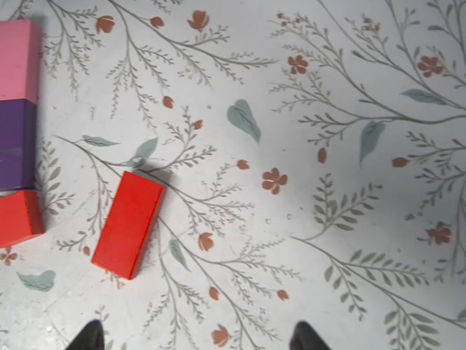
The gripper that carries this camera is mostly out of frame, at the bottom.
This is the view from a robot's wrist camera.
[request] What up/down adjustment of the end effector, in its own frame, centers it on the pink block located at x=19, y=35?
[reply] up: 60 mm
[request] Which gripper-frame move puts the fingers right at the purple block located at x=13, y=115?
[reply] left: 135 mm, up: 14 mm, forward: 150 mm
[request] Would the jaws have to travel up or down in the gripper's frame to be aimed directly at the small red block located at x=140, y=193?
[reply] down
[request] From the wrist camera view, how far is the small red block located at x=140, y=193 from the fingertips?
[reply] 122 mm
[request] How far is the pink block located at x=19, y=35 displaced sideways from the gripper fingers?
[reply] left: 137 mm
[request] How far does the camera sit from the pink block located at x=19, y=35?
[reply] 235 mm
